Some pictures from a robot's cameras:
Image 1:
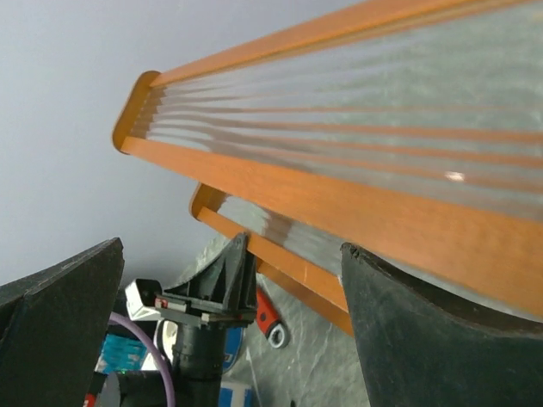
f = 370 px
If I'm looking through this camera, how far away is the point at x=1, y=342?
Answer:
7.3 centimetres
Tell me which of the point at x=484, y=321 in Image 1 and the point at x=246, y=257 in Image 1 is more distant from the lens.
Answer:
the point at x=246, y=257 in Image 1
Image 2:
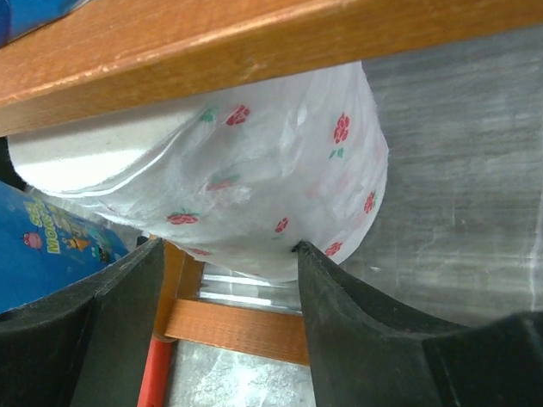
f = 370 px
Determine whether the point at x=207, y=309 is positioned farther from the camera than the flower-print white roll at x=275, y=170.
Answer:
yes
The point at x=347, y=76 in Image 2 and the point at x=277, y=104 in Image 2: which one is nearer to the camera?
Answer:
the point at x=277, y=104 in Image 2
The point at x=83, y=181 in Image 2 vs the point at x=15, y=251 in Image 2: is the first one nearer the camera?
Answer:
yes
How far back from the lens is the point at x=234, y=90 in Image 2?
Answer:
8.0 centimetres
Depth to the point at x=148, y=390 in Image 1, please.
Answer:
34.9 centimetres
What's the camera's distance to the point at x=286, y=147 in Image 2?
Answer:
10.0 centimetres
